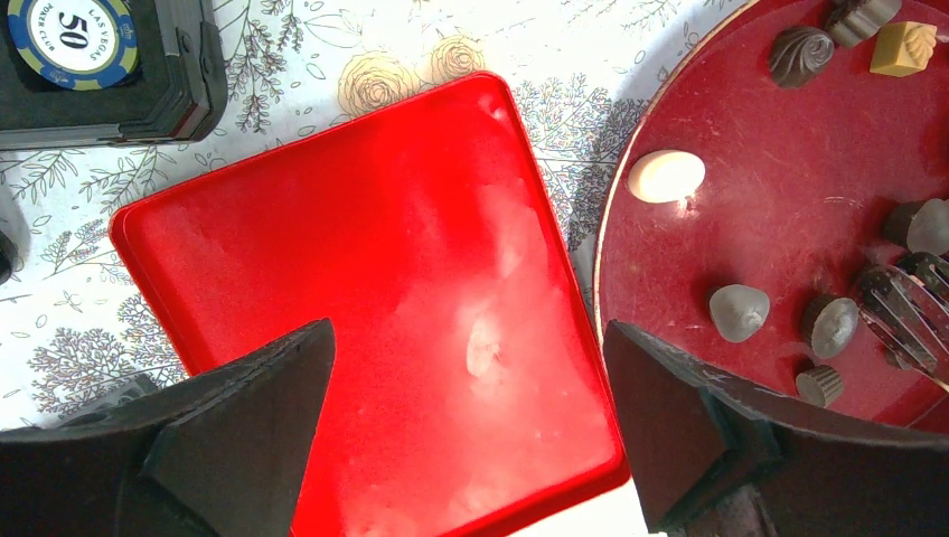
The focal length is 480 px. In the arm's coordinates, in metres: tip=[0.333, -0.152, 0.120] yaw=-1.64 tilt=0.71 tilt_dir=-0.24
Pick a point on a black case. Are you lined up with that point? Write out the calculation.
Black case: at (166, 106)
Spot straight below the gripper: (443, 273)
Gap right in the image ≈ -0.105 m
Gap up in the image ≈ 0.074 m
Image right, in the arm's axes = (cos(yaw), sin(yaw)) = (cos(-1.64), sin(-1.64)) = (-0.069, -0.998)
Image up, in the arm's axes = (-sin(yaw), cos(yaw)) = (0.998, -0.069)
Move = gap right * image right + gap up * image up = -0.105 * (-0.069, -0.998) + 0.074 * (0.998, -0.069) = (0.081, 0.100) m
Target = tip + move = (0.333, -0.152) + (0.081, 0.100) = (0.414, -0.052) m
Distance to move = sqrt(0.081^2 + 0.100^2) = 0.129 m
Lined up (within 0.02 m)? 0.129 >= 0.02, so no
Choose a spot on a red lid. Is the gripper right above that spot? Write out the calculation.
Red lid: at (377, 228)
Spot straight below the gripper: (443, 273)
Gap right in the image ≈ -0.034 m
Gap up in the image ≈ 0.024 m
Image right, in the arm's axes = (cos(yaw), sin(yaw)) = (cos(-1.64), sin(-1.64)) = (-0.069, -0.998)
Image up, in the arm's axes = (-sin(yaw), cos(yaw)) = (0.998, -0.069)
Move = gap right * image right + gap up * image up = -0.034 * (-0.069, -0.998) + 0.024 * (0.998, -0.069) = (0.026, 0.032) m
Target = tip + move = (0.333, -0.152) + (0.026, 0.032) = (0.359, -0.120) m
Distance to move = sqrt(0.026^2 + 0.032^2) = 0.041 m
Lined up (within 0.02 m)? 0.041 >= 0.02, so no
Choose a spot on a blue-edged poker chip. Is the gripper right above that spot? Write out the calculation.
Blue-edged poker chip: at (74, 36)
Spot straight below the gripper: (443, 273)
Gap right in the image ≈ -0.134 m
Gap up in the image ≈ 0.098 m
Image right, in the arm's axes = (cos(yaw), sin(yaw)) = (cos(-1.64), sin(-1.64)) = (-0.069, -0.998)
Image up, in the arm's axes = (-sin(yaw), cos(yaw)) = (0.998, -0.069)
Move = gap right * image right + gap up * image up = -0.134 * (-0.069, -0.998) + 0.098 * (0.998, -0.069) = (0.107, 0.127) m
Target = tip + move = (0.333, -0.152) + (0.107, 0.127) = (0.440, -0.025) m
Distance to move = sqrt(0.107^2 + 0.127^2) = 0.166 m
Lined up (within 0.02 m)? 0.166 >= 0.02, so no
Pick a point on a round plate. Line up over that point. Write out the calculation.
Round plate: at (821, 151)
Spot straight below the gripper: (443, 273)
Gap right in the image ≈ 0.211 m
Gap up in the image ≈ 0.065 m
Image right, in the arm's axes = (cos(yaw), sin(yaw)) = (cos(-1.64), sin(-1.64)) = (-0.069, -0.998)
Image up, in the arm's axes = (-sin(yaw), cos(yaw)) = (0.998, -0.069)
Move = gap right * image right + gap up * image up = 0.211 * (-0.069, -0.998) + 0.065 * (0.998, -0.069) = (0.050, -0.215) m
Target = tip + move = (0.333, -0.152) + (0.050, -0.215) = (0.383, -0.367) m
Distance to move = sqrt(0.050^2 + (-0.215)^2) = 0.221 m
Lined up already (within 0.02 m)? 0.221 >= 0.02, so no
